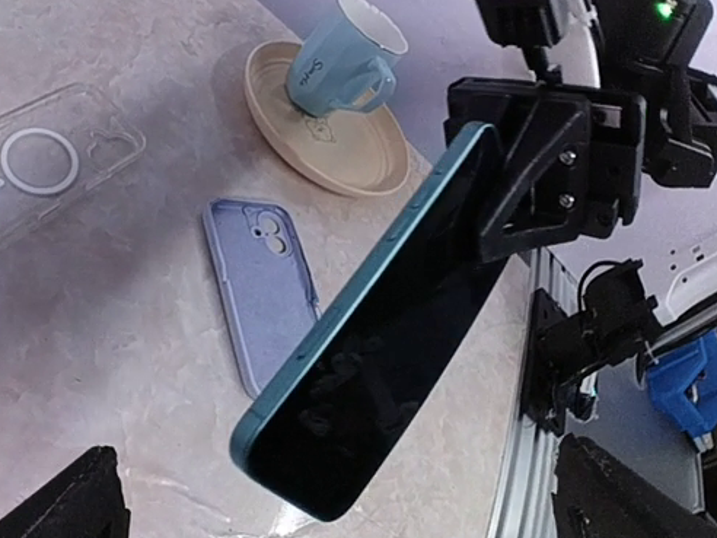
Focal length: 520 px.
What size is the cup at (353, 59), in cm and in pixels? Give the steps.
Real size ~ 12.4 cm
Endpoints: (314, 116), (385, 14)
Apparent size = sqrt((385 - 314)**2 + (116 - 14)**2) = 124 px
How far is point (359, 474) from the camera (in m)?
0.159
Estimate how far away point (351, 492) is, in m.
0.157
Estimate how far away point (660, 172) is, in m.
0.276
